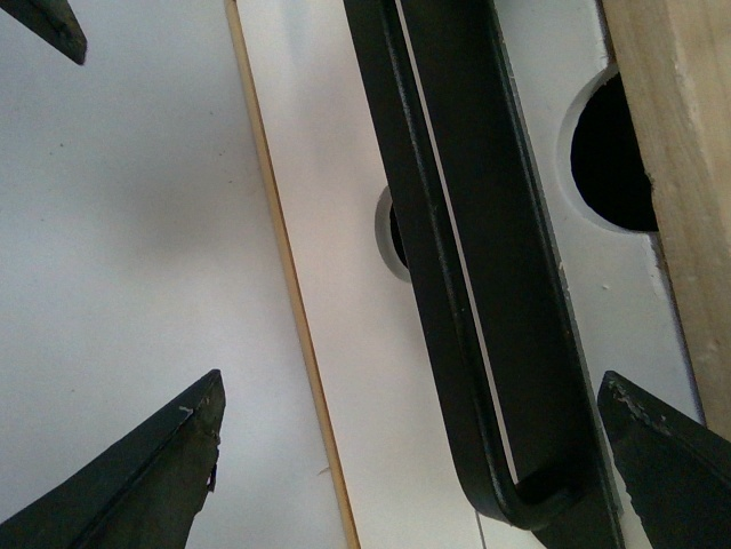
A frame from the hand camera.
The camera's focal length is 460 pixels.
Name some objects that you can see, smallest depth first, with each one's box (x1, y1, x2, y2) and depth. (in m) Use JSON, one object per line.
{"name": "wooden board", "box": [604, 0, 731, 439], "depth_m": 0.092}
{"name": "white board with holes", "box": [238, 0, 699, 549], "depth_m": 0.200}
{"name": "wooden board", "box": [236, 0, 484, 549], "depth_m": 0.207}

